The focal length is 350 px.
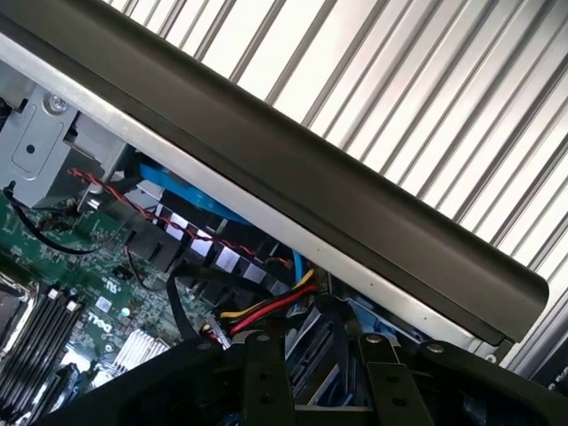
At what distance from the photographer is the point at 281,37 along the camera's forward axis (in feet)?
1.06

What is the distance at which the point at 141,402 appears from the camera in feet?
0.26

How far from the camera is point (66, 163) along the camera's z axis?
0.793ft

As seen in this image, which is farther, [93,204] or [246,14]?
[246,14]

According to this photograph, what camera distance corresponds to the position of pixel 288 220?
0.518 ft

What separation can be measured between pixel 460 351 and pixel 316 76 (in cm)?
27.8

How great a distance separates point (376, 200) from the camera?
0.15 m

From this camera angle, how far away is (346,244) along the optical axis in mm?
156

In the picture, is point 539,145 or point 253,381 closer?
point 253,381

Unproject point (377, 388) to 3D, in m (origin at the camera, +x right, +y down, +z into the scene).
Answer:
(0.021, 0.040, 0.079)

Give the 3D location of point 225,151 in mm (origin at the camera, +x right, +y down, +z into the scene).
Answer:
(-26, -27, 156)

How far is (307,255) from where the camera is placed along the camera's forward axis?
0.16 meters

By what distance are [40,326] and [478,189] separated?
1.427 feet

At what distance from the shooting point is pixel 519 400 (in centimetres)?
7.8

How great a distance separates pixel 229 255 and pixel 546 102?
299 millimetres

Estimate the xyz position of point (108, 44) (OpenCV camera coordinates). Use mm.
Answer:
(-80, -77, 158)

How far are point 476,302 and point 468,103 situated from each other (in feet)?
0.73

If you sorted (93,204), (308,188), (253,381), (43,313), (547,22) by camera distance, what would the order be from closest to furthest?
1. (253,381)
2. (308,188)
3. (93,204)
4. (547,22)
5. (43,313)

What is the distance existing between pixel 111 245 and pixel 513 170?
0.38m

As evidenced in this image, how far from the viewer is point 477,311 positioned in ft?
0.50

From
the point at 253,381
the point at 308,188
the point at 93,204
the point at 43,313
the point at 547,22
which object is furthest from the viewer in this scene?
the point at 43,313

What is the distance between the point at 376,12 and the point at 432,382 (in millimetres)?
314

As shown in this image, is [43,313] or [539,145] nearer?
[539,145]
